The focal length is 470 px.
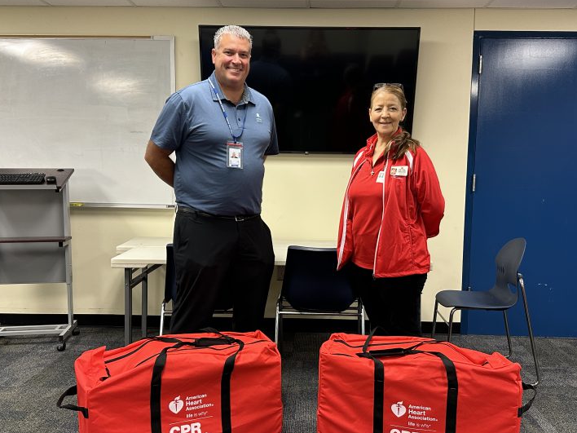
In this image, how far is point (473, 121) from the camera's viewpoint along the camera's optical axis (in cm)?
331

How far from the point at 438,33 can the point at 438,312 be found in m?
1.94

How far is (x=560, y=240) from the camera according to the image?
332 centimetres

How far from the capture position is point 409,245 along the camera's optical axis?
1919 millimetres

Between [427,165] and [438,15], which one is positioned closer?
[427,165]

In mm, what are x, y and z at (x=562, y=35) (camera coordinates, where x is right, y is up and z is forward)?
(1885, 1242, 3225)

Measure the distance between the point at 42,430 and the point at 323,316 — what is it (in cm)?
177

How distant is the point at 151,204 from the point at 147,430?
6.58 feet

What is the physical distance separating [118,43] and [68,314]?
1976mm

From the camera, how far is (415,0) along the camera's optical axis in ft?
10.1

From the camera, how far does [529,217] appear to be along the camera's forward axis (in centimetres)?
332

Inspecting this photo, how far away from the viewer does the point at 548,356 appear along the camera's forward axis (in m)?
3.00

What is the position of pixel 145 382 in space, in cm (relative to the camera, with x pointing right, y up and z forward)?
(-50, -58, 164)

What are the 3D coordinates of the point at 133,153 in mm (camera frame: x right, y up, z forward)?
(-1113, 449, 3390)

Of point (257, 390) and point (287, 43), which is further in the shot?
point (287, 43)

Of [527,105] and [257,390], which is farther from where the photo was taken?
[527,105]

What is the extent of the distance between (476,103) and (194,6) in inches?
81.6

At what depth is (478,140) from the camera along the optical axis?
130 inches

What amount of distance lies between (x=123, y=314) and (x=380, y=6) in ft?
9.43

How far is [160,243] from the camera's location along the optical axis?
3.21 meters

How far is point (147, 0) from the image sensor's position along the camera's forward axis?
10.4ft
